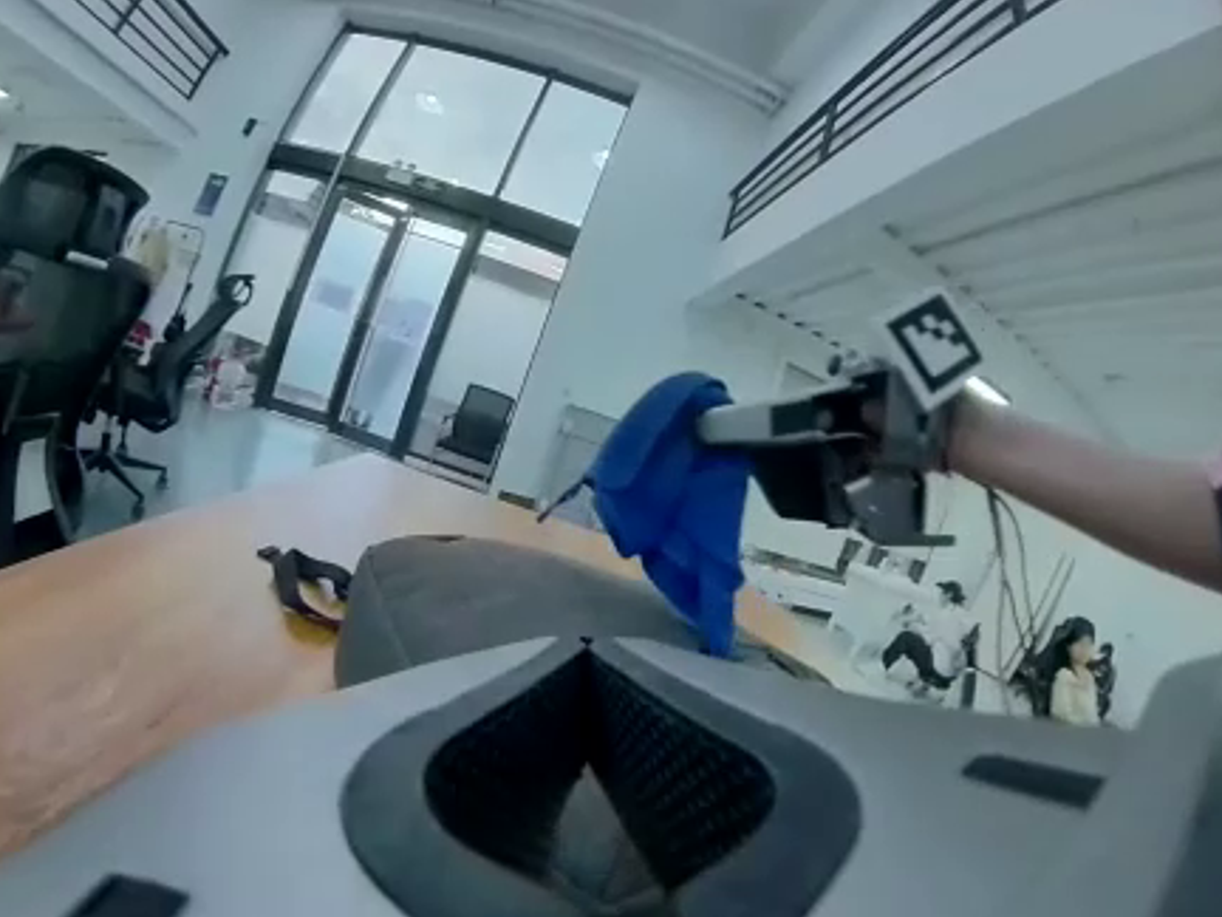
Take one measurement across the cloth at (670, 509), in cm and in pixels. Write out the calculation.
Physical size ≈ 9.8 cm
Opposite edges: (595, 501), (741, 517)
Size in pixels = sqrt((741 - 595)^2 + (517 - 501)^2) = 147 px
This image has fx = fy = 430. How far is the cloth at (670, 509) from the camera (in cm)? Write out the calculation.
Distance = focal length * physical size / size in pixels = 430 * 9.8 / 147 = 28.7 cm
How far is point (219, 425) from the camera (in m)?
2.825
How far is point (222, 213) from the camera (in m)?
3.387
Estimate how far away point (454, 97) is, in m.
3.900
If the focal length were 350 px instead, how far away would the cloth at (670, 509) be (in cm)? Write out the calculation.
Distance = focal length * physical size / size in pixels = 350 * 9.8 / 147 = 23.3 cm
